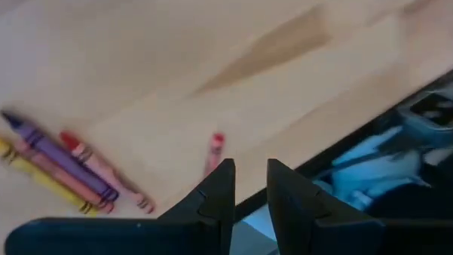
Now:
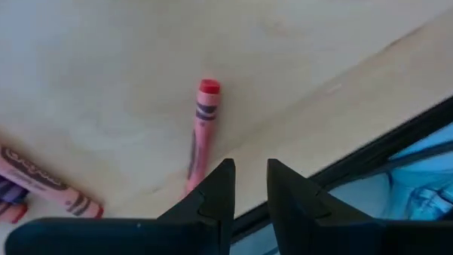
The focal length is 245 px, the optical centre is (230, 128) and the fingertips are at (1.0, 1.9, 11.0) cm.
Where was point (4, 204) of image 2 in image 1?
[105, 201]
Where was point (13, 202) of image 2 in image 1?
[111, 200]
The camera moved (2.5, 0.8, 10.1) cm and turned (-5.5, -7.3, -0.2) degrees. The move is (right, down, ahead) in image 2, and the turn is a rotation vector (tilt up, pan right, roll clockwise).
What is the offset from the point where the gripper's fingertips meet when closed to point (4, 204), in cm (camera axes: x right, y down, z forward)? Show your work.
Match in image 1: (105, 201)
Lens distortion: small
With the camera's turn undone = (105, 201) rotated by (5.5, 7.3, 0.2) degrees = (144, 173)
Parallax in x = 144 - 4 = 140 px
Pixels from centre = 144 - 230 = -86 px
Depth = (focal length * move right - pixels from centre * move ahead) / parallax = (245 * 2.5 - (-86) * 10.1) / 140 = (612.5 - (-868.6)) / 140 = 1481.1 / 140 = 10.6 cm
Right of the camera = (x - centre x) * depth / focal length = (4 - 230) * 10.6 / 245 = -9.8 cm
Down from the camera = (y - centre y) * depth / focal length = (204 - 128) * 10.6 / 245 = 3.3 cm
From the fingertips = (right, down, depth) - fingertips = (-9.8, 3.3, 10.6) - (1.0, 1.9, 11.0) = (-10.8, 1.4, -0.4) cm
Between the fingers? no
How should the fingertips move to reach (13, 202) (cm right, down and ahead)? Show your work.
Match in image 1: (111, 200)
Lens distortion: small
With the camera's turn undone = (111, 200) rotated by (5.5, 7.3, 0.2) degrees = (149, 172)
Parallax in x = 149 - 13 = 136 px
Pixels from centre = 149 - 230 = -81 px
Depth = (focal length * move right - pixels from centre * move ahead) / parallax = (245 * 2.5 - (-81) * 10.1) / 136 = (612.5 - (-818.1)) / 136 = 1430.6 / 136 = 10.5 cm
Right of the camera ~ -9.5 cm
Down from the camera ~ 3.2 cm
From the fingertips = (right, down, depth) - fingertips = (-9.5, 3.2, 10.5) - (1.0, 1.9, 11.0) = (-10.5, 1.3, -0.5) cm
Between the fingers? no
